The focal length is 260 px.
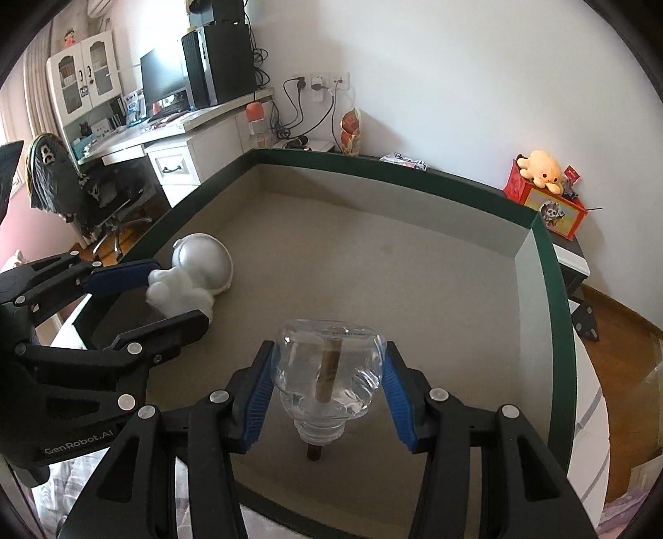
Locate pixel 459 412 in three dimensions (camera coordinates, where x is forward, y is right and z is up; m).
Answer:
(0.066, 0.042, -0.041)

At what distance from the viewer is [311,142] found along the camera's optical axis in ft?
3.436

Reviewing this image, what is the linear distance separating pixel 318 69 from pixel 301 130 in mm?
318

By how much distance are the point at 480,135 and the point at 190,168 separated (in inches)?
44.13

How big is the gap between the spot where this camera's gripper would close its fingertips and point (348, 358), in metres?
0.034

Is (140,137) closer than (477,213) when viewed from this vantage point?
No

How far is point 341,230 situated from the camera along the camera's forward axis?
8.60 inches

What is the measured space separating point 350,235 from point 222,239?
115mm

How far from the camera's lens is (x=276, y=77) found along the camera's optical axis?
87.2 cm

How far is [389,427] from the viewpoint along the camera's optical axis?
0.119m

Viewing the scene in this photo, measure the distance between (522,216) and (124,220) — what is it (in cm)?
218.8

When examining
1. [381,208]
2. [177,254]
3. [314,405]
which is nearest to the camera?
[314,405]

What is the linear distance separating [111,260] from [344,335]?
1914mm

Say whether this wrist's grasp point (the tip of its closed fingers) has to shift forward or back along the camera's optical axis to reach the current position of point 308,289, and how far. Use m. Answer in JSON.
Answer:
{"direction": "forward", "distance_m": 0.051}

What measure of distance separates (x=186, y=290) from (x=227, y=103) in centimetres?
97.7

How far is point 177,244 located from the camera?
0.153 metres

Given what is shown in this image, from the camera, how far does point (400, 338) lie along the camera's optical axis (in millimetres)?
153

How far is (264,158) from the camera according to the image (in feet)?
0.759

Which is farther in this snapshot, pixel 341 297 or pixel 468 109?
pixel 468 109

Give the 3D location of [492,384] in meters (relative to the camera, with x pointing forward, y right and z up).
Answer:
(0.126, 0.104, -0.063)

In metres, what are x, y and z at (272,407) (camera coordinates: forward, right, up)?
(0.130, -0.030, -0.069)

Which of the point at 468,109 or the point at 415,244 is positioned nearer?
the point at 415,244

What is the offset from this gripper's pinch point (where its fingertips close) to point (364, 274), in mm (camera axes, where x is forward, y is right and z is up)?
(58, 27, 44)

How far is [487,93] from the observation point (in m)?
0.613

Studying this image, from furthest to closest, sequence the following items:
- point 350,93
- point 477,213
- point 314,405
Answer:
point 350,93 > point 477,213 > point 314,405

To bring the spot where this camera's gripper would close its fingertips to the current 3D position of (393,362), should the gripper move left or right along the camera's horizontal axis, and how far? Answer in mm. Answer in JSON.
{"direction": "right", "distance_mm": 26}

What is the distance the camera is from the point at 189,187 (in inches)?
33.00
